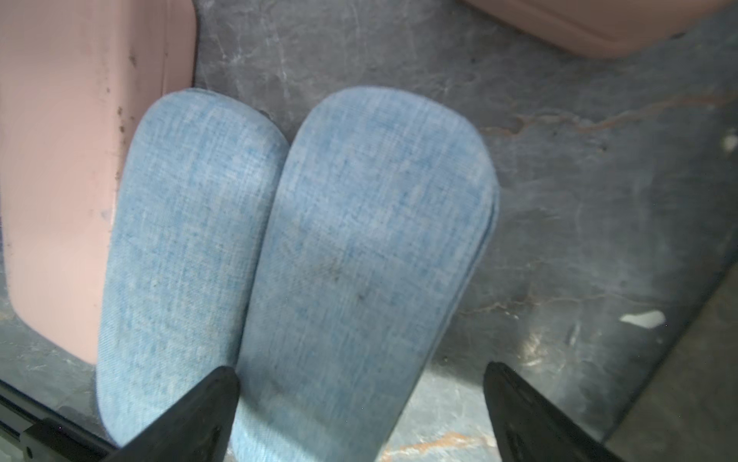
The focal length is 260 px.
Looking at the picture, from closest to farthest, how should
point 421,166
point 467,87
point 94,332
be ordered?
point 421,166, point 467,87, point 94,332

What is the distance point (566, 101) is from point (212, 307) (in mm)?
131

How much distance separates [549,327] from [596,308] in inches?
0.62

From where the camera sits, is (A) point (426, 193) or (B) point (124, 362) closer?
(A) point (426, 193)

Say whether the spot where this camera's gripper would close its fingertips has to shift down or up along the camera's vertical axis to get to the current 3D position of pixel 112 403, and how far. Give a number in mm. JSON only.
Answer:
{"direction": "down", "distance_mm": 19}

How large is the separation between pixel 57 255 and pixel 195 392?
9.7 centimetres

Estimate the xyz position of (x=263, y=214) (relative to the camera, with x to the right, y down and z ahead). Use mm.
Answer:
(-31, -5, 82)

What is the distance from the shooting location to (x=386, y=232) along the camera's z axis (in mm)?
70

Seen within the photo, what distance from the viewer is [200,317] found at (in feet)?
0.296

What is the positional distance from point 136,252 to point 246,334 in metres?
0.048

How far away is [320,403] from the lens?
81 millimetres

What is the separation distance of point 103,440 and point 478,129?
302mm

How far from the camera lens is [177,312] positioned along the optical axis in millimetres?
91

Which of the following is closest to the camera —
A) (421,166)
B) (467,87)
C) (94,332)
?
(421,166)

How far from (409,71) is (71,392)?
292mm

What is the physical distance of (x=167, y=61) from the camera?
9.8 centimetres

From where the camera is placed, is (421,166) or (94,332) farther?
(94,332)

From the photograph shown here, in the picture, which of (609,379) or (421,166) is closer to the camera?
(421,166)

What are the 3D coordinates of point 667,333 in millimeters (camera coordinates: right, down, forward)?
(102, 32, 86)

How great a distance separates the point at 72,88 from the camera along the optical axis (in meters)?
0.093

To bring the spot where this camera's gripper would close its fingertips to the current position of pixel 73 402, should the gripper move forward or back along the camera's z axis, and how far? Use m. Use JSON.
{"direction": "forward", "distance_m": 0.092}

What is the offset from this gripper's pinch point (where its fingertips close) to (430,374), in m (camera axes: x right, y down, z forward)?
(0.029, 0.007, 0.015)

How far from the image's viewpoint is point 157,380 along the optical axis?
0.100 meters

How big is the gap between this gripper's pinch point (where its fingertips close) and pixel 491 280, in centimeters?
5.8

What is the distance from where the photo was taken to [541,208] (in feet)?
0.290

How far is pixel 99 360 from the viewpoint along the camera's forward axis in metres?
0.109

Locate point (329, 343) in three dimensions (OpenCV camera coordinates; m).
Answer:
(-0.010, 0.031, 0.077)
